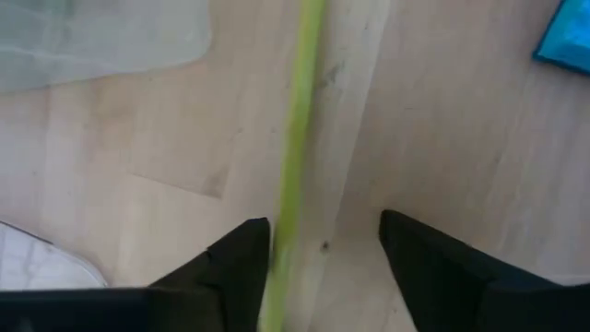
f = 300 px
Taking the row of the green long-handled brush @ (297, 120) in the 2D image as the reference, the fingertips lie below it.
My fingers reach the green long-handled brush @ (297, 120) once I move 1.0cm left, 3.6cm up and 0.6cm forward.
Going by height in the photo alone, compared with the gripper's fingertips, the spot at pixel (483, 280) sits lower.
